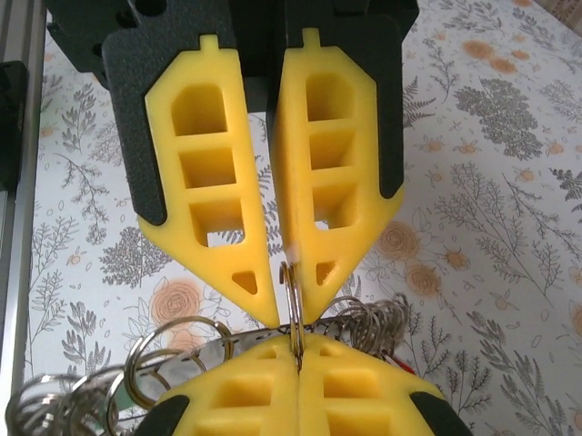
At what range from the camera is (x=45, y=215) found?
1.070 feet

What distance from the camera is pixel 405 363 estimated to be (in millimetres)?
264

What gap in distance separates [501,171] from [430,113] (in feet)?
0.33

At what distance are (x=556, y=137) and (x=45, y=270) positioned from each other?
0.53 metres

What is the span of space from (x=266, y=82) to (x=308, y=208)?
0.06m

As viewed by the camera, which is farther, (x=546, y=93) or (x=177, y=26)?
(x=546, y=93)

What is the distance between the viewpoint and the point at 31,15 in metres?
0.50

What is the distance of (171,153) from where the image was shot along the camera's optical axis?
7.3cm

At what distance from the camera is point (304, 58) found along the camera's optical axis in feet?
0.25

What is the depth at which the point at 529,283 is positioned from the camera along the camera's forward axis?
29.8cm

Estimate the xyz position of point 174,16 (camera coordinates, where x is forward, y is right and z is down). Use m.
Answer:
(0.070, -0.024, -0.040)

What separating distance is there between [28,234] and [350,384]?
0.35 metres

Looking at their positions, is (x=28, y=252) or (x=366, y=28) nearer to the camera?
(x=366, y=28)

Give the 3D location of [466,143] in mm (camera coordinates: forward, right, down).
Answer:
(381, 186, -80)

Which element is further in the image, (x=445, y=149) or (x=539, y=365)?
(x=445, y=149)

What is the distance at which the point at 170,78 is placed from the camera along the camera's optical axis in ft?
0.23

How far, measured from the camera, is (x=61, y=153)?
14.42 inches

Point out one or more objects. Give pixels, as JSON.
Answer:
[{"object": "keyring", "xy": [294, 304]}]
